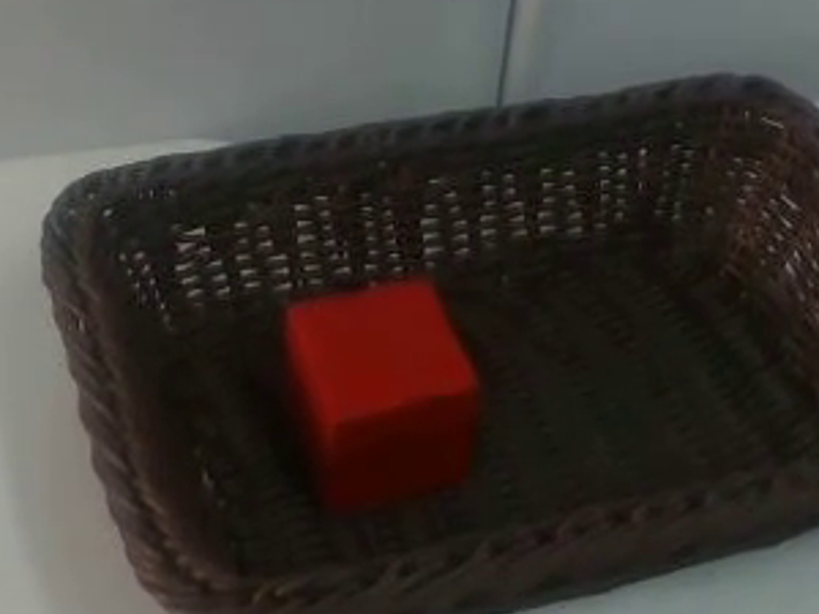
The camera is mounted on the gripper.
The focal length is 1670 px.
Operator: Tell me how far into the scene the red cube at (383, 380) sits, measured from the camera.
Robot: 52.0 centimeters
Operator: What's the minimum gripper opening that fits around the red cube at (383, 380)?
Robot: 5.7 centimeters
